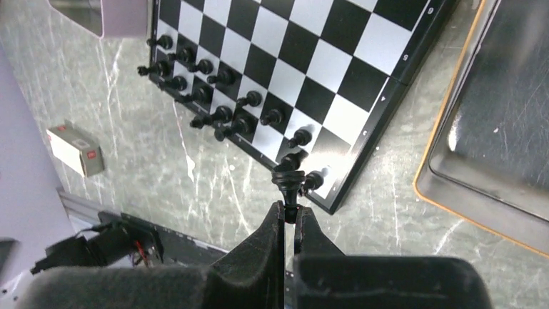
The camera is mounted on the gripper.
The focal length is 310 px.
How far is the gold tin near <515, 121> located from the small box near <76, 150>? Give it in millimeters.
626 millimeters

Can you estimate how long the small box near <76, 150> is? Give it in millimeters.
121 millimeters

